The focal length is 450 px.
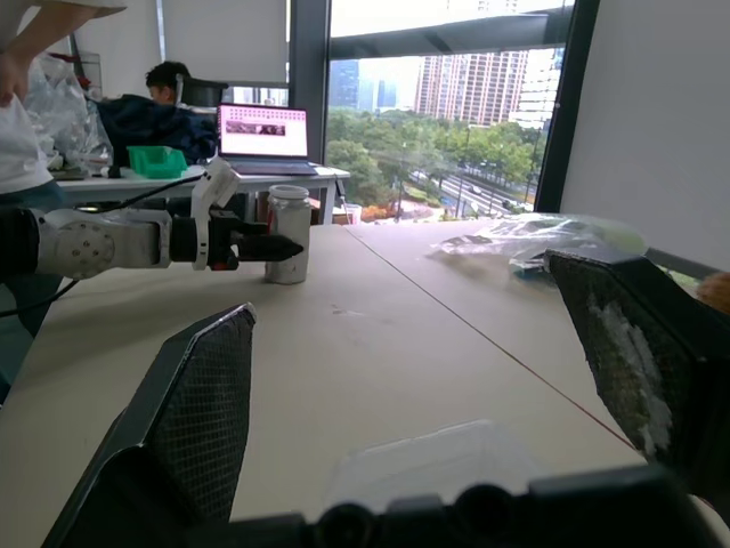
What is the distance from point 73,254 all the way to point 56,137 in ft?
4.75

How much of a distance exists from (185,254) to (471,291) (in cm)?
33.1

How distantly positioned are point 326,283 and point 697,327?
1.624 ft

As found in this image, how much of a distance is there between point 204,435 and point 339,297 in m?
0.44

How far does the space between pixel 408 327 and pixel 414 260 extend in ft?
0.65

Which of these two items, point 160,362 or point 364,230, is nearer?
point 160,362

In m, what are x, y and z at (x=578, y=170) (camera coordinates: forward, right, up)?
(0.810, 0.399, 0.178)

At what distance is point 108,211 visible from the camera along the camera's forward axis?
0.42 meters

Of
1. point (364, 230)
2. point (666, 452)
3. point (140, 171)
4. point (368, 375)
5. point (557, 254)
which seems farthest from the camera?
point (140, 171)

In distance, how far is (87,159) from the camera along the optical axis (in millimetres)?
1517

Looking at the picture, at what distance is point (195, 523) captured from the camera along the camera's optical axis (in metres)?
0.06

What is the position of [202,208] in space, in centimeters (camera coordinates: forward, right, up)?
(44.4, -15.3, 6.0)

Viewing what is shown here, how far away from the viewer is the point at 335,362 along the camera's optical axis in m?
0.38

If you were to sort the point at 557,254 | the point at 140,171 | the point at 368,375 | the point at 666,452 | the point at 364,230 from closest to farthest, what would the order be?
the point at 666,452, the point at 557,254, the point at 368,375, the point at 364,230, the point at 140,171

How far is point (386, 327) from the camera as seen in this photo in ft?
1.49

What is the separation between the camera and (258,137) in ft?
5.57

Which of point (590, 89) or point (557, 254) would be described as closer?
point (557, 254)

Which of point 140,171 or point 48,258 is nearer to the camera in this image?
point 48,258

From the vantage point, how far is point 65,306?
38.9cm

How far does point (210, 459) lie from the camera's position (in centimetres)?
7.1

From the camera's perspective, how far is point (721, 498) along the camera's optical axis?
2.32 inches

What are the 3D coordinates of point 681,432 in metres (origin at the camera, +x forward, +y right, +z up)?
(0.061, 0.045, -0.023)

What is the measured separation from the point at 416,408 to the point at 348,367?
72 mm
